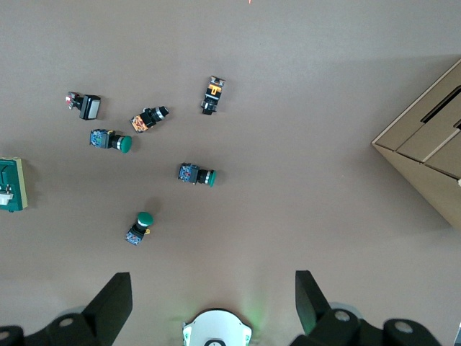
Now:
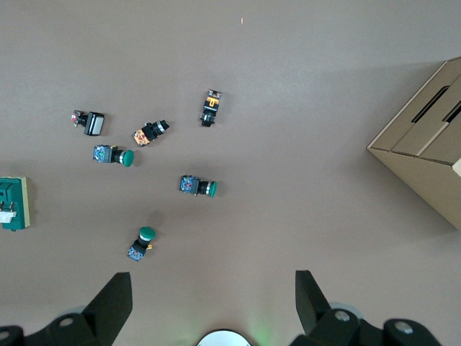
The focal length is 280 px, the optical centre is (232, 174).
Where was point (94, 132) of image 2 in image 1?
[90, 116]
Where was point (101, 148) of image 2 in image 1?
[98, 133]
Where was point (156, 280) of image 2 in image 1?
[154, 263]
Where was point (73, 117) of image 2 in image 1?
[68, 99]
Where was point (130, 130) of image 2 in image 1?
[128, 114]
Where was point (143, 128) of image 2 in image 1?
[141, 114]
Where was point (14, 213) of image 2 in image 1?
[10, 195]
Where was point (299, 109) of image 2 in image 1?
[304, 99]
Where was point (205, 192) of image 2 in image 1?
[204, 182]
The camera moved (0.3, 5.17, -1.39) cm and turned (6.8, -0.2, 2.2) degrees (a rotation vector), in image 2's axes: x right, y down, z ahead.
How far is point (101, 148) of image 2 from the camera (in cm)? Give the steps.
In image 1: (98, 133)
Lens distortion: small
Corrected for the turn = (98, 133) rotated by (-6.8, 0.2, -2.2) degrees = (100, 172)
Shift in y = 172 - 148 = 24 px
Pixels from centre = 172 - 174 = -2 px
Depth = (focal length * move down - pixels from centre * move ahead) / shift = (280 * 5.17 - (-2) * (-1.39)) / 24 = (1447.6 - 2.78) / 24 = 1444.82 / 24 = 60.2 cm
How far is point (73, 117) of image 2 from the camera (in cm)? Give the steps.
In image 1: (68, 99)
Lens distortion: small
Corrected for the turn = (68, 99) rotated by (-6.8, 0.2, -2.2) degrees = (71, 140)
Shift in y = 140 - 117 = 23 px
Pixels from centre = 140 - 174 = -34 px
Depth = (focal length * move down - pixels from centre * move ahead) / shift = (280 * 5.17 - (-34) * (-1.39)) / 23 = (1447.6 - 47.26) / 23 = 1400.34 / 23 = 60.9 cm
